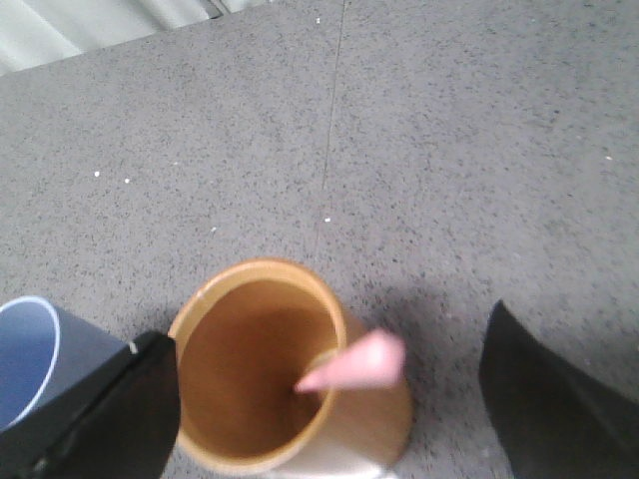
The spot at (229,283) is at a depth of 8.6 inches.
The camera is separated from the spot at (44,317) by 12.0 inches.
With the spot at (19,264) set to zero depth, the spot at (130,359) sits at -15.1 inches.
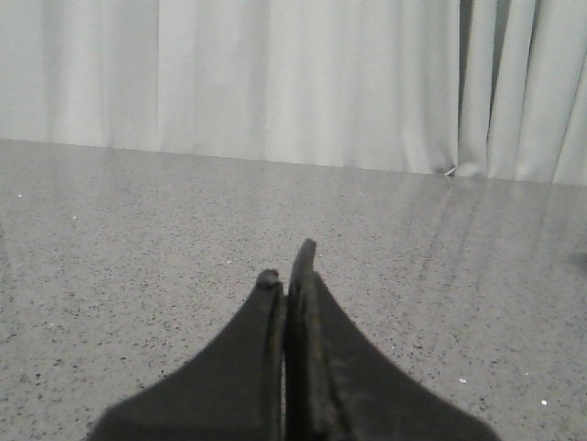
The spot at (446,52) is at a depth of 28.9 inches.
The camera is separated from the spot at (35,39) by 28.9 inches.
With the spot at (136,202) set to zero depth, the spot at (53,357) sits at -10.7 inches.
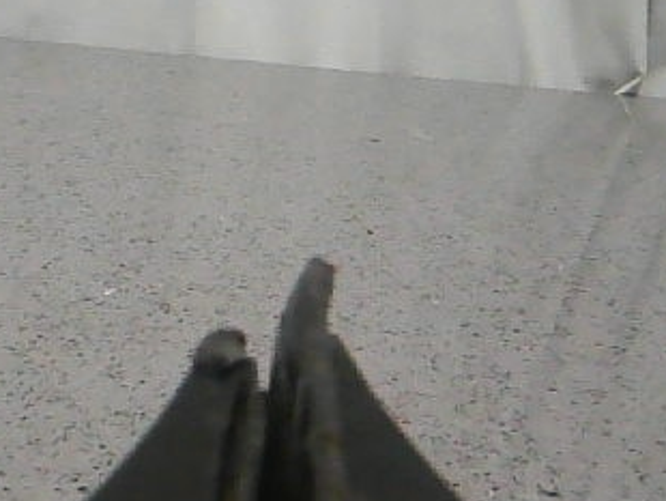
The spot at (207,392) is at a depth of 4.1 inches.
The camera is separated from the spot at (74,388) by 12.9 inches.
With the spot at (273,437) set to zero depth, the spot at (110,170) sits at 16.1 inches.
